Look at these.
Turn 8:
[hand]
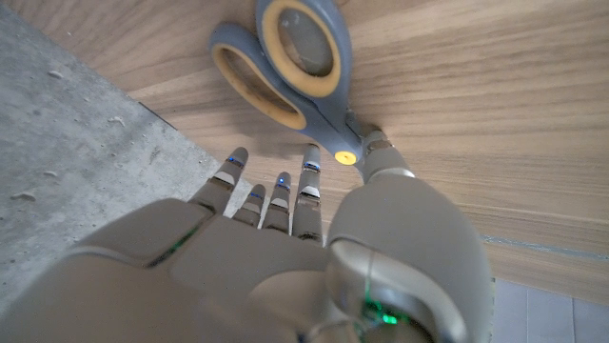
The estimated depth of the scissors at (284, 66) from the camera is 0.107 meters.
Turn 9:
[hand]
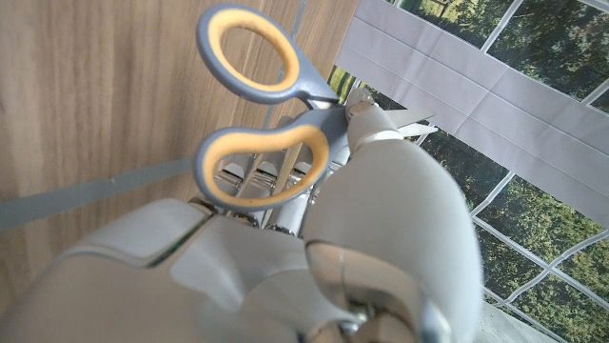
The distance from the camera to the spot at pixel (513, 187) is 0.477 meters.
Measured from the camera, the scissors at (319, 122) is 0.114 meters away.
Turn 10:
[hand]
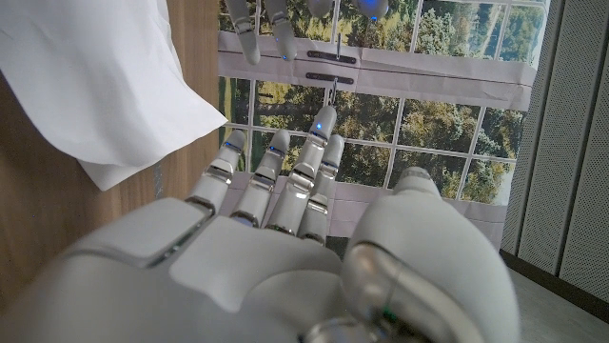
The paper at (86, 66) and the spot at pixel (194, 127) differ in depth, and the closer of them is the paper at (86, 66).
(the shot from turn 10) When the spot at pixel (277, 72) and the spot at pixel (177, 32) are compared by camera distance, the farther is the spot at pixel (277, 72).
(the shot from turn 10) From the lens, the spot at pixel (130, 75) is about 0.238 meters away.
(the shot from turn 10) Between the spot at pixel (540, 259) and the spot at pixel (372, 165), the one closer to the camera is the spot at pixel (372, 165).
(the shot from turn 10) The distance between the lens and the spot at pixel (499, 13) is 0.495 meters.
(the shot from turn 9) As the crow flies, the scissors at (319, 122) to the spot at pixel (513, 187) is 0.584 meters.
